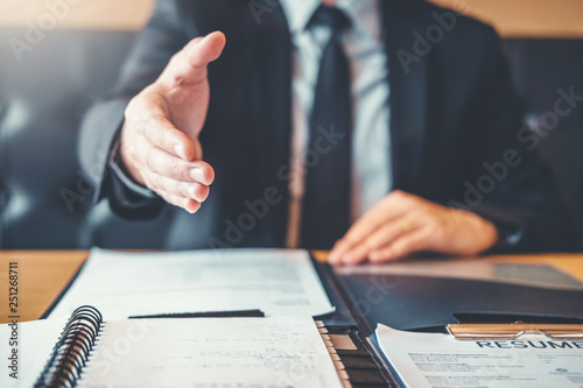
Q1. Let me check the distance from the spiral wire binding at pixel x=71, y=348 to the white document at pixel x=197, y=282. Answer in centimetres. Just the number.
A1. 17.2

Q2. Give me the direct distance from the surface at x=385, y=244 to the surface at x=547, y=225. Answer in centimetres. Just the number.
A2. 27.0

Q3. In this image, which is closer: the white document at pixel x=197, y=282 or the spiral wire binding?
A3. spiral wire binding

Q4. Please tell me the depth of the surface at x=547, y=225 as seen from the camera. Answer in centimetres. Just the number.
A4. 84.0

